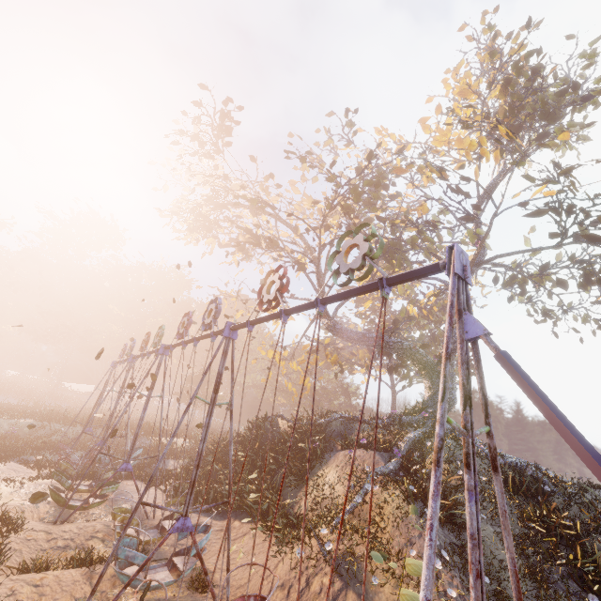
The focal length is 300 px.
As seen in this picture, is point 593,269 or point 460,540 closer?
point 460,540

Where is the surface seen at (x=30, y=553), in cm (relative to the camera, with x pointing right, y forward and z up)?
(-729, 811, -683)

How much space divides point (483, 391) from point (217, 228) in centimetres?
3203

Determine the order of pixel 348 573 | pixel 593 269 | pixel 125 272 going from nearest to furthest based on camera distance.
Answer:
pixel 348 573, pixel 593 269, pixel 125 272

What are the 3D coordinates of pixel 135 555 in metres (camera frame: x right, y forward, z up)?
(-3.77, 6.88, -5.83)

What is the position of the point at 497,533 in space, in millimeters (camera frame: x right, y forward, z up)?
(6475, 9891, -7681)

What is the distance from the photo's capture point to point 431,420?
17578 millimetres

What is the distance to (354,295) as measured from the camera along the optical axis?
4.87 metres

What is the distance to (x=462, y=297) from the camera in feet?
11.3

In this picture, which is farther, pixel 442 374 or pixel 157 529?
pixel 157 529

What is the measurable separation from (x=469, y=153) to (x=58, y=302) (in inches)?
2986

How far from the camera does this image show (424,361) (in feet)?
64.4

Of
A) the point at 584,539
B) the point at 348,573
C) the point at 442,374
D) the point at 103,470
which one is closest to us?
the point at 442,374

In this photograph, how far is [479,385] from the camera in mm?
3357

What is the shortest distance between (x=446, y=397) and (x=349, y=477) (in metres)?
1.49

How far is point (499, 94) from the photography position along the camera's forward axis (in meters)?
20.4

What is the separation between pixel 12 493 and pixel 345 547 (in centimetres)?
1305

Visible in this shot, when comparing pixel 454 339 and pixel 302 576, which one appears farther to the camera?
pixel 454 339

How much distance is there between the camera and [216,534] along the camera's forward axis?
11172mm

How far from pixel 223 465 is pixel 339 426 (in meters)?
6.62

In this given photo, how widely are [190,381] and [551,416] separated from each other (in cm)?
4685

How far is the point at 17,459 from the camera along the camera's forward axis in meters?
16.4

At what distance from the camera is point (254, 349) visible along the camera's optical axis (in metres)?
64.6
